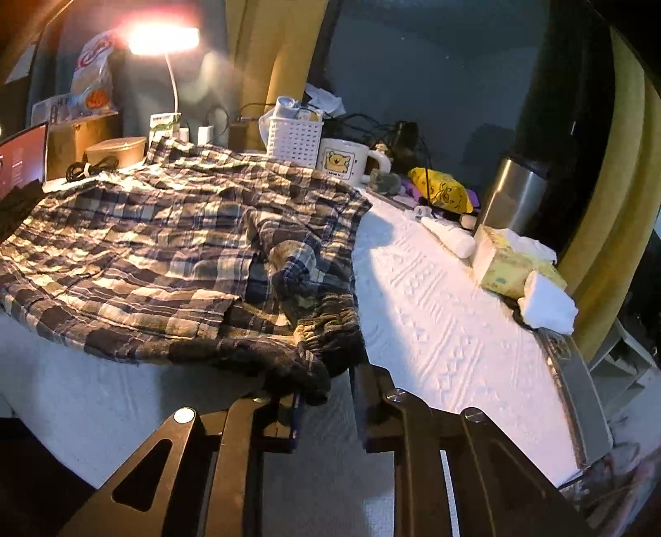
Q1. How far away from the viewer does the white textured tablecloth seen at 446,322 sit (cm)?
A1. 20.6

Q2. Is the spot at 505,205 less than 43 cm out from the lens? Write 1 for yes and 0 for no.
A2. 1

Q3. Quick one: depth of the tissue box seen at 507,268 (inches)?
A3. 9.1

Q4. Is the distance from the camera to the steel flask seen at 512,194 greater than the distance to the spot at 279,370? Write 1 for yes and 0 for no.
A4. 1

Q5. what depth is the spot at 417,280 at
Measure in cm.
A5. 25.0

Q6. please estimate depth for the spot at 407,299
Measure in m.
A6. 0.223

